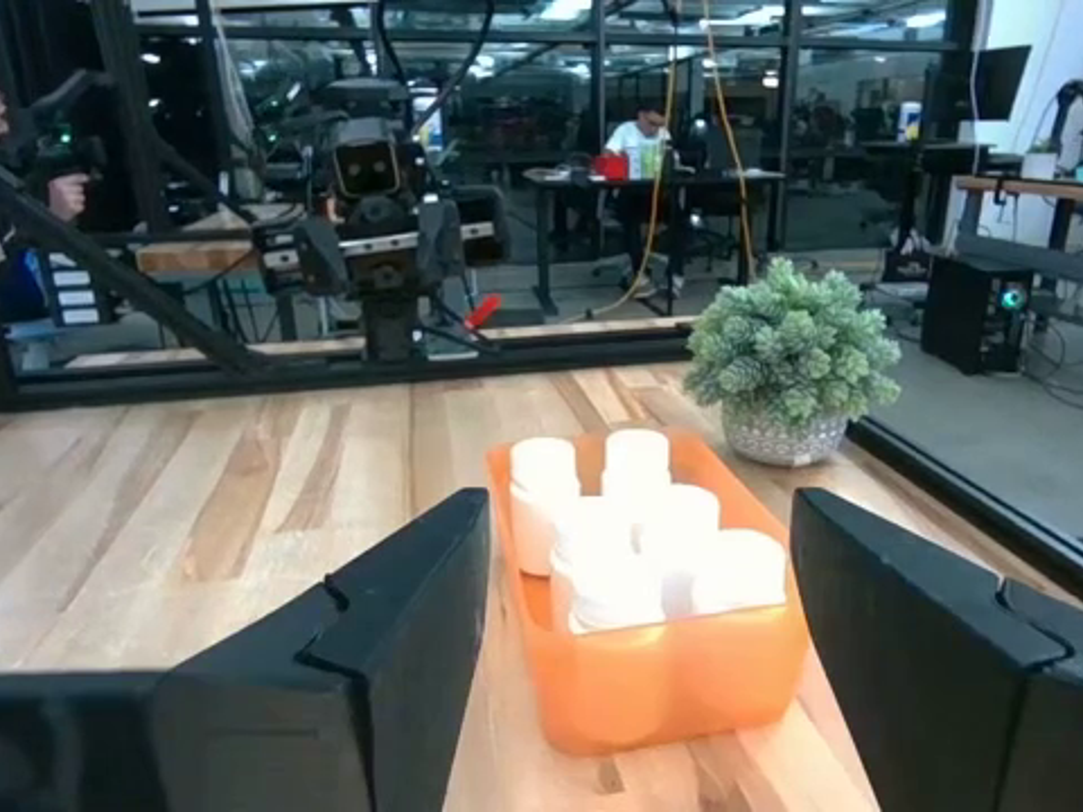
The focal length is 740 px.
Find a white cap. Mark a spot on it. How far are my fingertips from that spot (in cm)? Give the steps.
Where the fingertips would meet: pixel (656, 529), depth ~ 10.9 cm
White cap: pixel (639, 447), depth ~ 41.5 cm
Forward = object depth - fingertip depth = 41.5 - 10.9 = 30.6 cm
Right of the fingertips ~ 2.0 cm
Down from the fingertips ~ 0.6 cm
Distance = sqrt(forward**2 + right**2 + down**2) = sqrt(30.6**2 + 2.0**2 + 0.6**2) = 30.7 cm
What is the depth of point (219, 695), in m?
0.04
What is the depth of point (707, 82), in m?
4.08
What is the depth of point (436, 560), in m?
0.08
